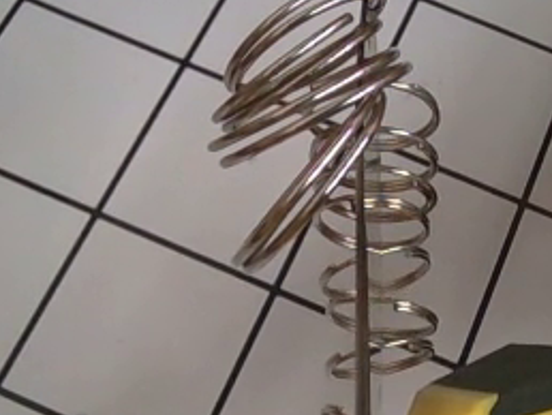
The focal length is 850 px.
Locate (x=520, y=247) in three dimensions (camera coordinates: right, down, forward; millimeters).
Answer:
(129, 21, 438)

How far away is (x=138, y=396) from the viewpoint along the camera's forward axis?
0.404m

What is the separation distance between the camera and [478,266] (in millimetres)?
433

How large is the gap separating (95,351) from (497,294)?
0.666 ft

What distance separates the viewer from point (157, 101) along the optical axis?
47.2 cm

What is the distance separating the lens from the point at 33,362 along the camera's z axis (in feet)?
1.349

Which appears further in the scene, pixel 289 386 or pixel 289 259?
pixel 289 259

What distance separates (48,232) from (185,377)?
0.340 feet

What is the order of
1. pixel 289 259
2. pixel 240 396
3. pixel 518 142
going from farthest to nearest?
1. pixel 518 142
2. pixel 289 259
3. pixel 240 396

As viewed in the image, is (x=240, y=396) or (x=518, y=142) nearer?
(x=240, y=396)

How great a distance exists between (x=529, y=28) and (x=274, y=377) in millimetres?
255

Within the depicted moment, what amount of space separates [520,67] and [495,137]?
0.050 meters

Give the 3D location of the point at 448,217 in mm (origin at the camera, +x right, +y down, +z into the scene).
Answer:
(91, 5, 445)

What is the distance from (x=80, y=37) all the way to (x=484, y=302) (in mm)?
264

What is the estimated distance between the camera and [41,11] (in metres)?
0.496

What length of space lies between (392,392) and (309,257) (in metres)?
0.081

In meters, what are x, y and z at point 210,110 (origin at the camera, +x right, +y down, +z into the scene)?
(-0.034, -0.052, 0.469)

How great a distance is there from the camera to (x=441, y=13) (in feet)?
1.637

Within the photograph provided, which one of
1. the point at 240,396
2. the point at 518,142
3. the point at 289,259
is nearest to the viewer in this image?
the point at 240,396

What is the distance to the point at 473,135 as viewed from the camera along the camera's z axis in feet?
1.527

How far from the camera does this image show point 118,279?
429 mm

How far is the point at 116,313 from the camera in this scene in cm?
42.2
